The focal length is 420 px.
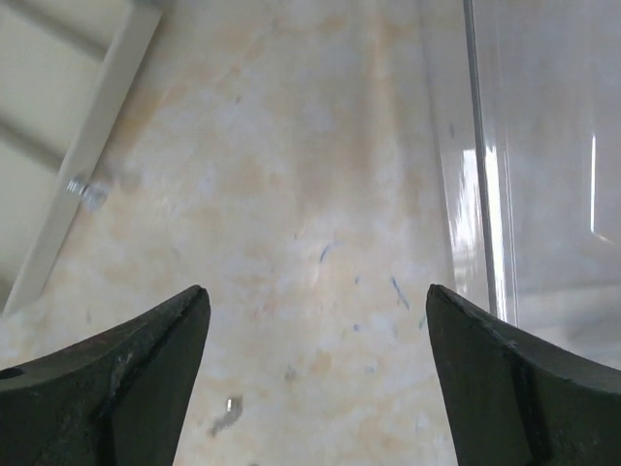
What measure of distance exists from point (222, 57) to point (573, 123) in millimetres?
206

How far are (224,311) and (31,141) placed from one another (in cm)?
17.0

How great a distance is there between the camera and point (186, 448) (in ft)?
1.110

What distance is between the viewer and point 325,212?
266 millimetres

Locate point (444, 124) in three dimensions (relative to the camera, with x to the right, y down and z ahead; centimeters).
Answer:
(7.9, -6.3, 24.2)

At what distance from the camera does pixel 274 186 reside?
26.7 cm

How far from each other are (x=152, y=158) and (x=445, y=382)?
22.5 centimetres

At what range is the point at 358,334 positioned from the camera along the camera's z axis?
28.8 centimetres

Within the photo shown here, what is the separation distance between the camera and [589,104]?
0.745ft

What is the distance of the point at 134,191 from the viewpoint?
0.281 metres

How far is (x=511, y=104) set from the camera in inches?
9.18

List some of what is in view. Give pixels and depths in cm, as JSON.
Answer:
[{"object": "shiny little stud", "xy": [90, 191], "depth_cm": 28.5}]

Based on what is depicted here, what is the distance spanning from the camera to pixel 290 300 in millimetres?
288

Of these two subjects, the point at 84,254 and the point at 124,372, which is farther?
the point at 84,254

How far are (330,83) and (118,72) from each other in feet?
0.387

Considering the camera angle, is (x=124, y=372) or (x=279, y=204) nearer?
(x=124, y=372)

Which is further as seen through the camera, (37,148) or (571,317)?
(37,148)

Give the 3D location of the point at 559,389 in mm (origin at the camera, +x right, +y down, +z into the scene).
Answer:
(40, 25, 65)
